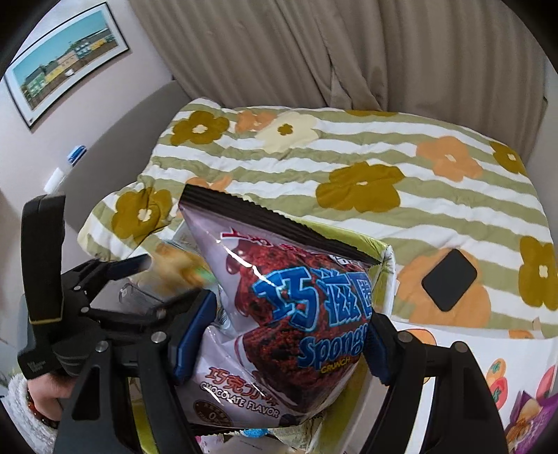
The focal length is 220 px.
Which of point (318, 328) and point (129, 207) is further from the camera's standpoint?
point (129, 207)

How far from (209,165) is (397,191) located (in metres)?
0.742

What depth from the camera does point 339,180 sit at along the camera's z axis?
65.4 centimetres

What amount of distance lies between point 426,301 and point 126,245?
988mm

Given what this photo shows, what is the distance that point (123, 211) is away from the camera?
0.682 meters

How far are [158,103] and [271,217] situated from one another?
1.398m

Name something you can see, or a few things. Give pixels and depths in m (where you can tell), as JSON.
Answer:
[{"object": "purple snack box", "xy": [530, 423]}, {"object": "black phone", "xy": [450, 283], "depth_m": 0.396}, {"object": "purple chocolate Sponge Crunch bag", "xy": [279, 314], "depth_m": 0.073}]

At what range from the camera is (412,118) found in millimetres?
705

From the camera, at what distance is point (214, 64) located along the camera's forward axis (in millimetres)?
947

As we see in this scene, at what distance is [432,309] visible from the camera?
1.260 ft

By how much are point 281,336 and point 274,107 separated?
1.280m

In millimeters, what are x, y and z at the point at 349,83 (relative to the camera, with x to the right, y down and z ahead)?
(353, -773, 826)

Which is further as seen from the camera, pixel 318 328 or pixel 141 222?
pixel 141 222

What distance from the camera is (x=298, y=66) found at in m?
0.864

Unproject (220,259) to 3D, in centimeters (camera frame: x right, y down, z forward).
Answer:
(-2.2, 0.8, 8.0)

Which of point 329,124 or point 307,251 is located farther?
point 329,124

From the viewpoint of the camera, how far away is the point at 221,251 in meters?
0.079

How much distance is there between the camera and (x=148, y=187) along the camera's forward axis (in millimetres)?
804
